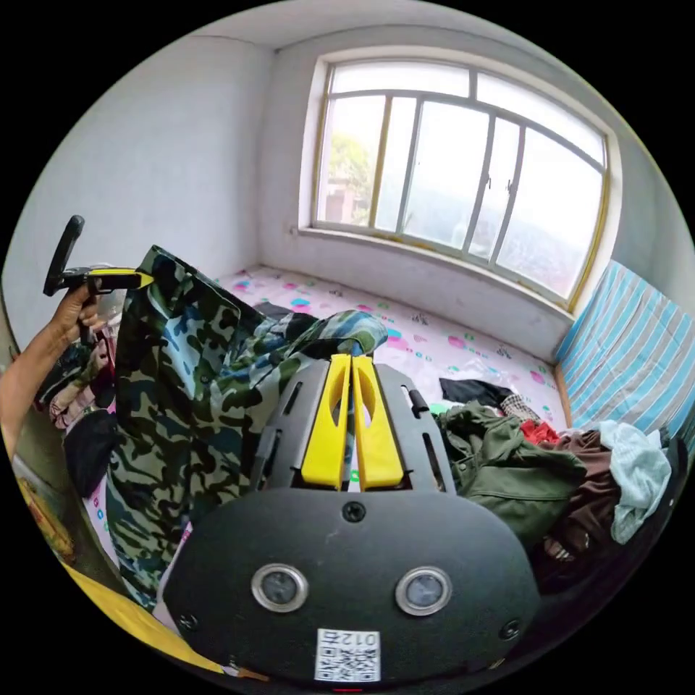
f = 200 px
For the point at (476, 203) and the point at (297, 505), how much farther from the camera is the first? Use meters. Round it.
The point at (476, 203) is farther by 1.1 m.
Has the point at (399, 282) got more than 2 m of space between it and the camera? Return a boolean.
false
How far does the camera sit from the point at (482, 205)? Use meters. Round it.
Roughly 1.1 m from the viewpoint.
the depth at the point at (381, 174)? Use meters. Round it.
1.3 m or so.
